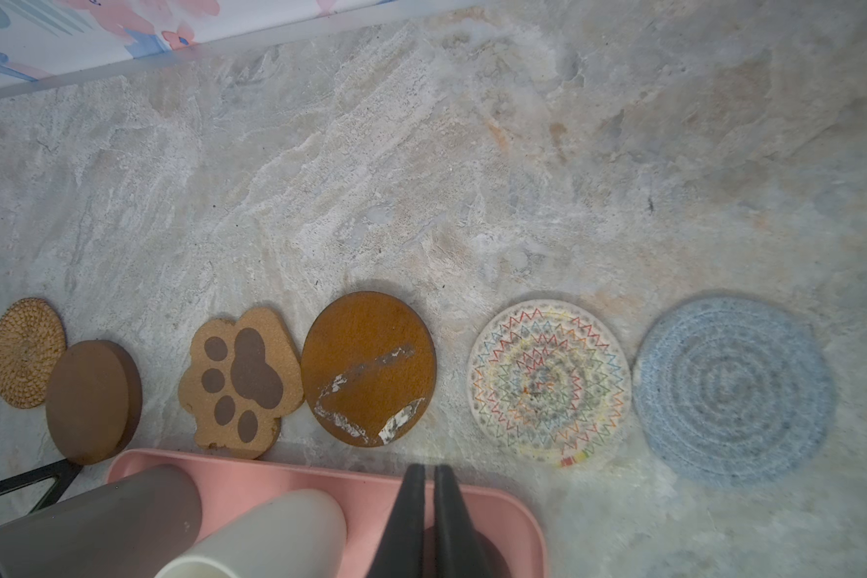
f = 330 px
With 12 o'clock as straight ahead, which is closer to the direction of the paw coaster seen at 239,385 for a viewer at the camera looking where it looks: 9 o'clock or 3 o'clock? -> 9 o'clock
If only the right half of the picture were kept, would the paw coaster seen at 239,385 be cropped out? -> Yes
